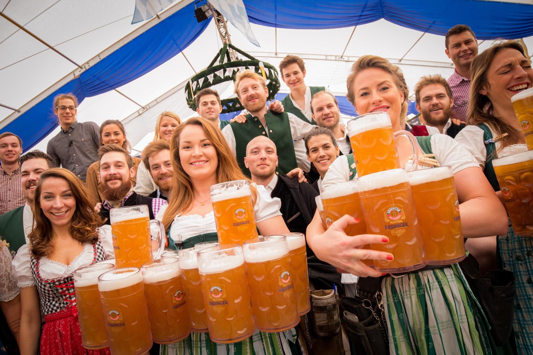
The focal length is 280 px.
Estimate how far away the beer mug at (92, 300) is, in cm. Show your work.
Endpoints: (93, 264), (93, 350)
True size ≈ 30.4 cm
Size in the image = 350 − 264 = 86 px
Distance = focal length × true size ÷ size in the image = 280 × 30.4 ÷ 86 = 99.0 cm
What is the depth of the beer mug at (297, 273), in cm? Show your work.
Endpoints: (278, 234), (307, 313)
True size ≈ 31.7 cm
Size in the image = √((307 − 278)² + (313 − 234)²) = 84 px
Distance = focal length × true size ÷ size in the image = 280 × 31.7 ÷ 84 = 105.7 cm
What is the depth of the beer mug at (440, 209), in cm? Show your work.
Endpoints: (429, 168), (447, 264)
True size ≈ 28.1 cm
Size in the image = √((447 − 429)² + (264 − 168)²) = 98 px
Distance = focal length × true size ÷ size in the image = 280 × 28.1 ÷ 98 = 80.3 cm
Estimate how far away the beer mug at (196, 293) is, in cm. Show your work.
Endpoints: (203, 244), (194, 331)
True size ≈ 30.9 cm
Size in the image = √((203 − 194)² + (331 − 244)²) = 87 px
Distance = focal length × true size ÷ size in the image = 280 × 30.9 ÷ 87 = 99.4 cm
